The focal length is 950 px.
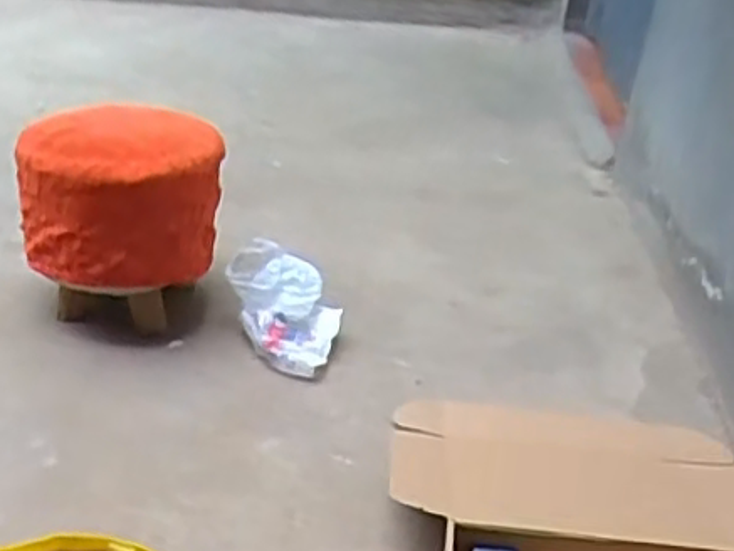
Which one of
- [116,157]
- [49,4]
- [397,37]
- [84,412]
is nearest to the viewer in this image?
[84,412]

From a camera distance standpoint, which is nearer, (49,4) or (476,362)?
(476,362)

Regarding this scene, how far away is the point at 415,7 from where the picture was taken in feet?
9.002

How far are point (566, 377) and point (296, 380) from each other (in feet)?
1.322

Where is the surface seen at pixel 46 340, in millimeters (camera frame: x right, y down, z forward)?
(-458, 92, 1333)

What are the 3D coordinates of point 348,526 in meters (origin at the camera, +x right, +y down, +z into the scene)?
(-0.022, 0.300, 1.122)

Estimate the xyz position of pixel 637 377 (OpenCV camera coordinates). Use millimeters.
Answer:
(394, 150, 1422)

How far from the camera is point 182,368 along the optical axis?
4.346 ft

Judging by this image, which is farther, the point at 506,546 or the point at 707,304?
the point at 707,304

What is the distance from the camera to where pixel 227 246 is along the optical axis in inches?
60.10

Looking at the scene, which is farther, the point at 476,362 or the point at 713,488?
the point at 476,362

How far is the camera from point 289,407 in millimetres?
1290

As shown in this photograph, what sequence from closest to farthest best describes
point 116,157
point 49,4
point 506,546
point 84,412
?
point 506,546 < point 84,412 < point 116,157 < point 49,4

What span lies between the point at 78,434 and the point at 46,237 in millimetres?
316

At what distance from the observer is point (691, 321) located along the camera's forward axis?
1390mm

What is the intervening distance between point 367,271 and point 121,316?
1.414 ft

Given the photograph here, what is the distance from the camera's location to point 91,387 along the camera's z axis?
1.230 metres

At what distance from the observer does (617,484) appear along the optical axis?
3.981 ft

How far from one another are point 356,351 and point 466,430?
0.234 meters

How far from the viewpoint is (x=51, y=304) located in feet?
4.732

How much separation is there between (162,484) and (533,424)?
482 mm

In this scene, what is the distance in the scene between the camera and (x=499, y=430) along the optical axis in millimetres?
1236

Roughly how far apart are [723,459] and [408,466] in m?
0.394
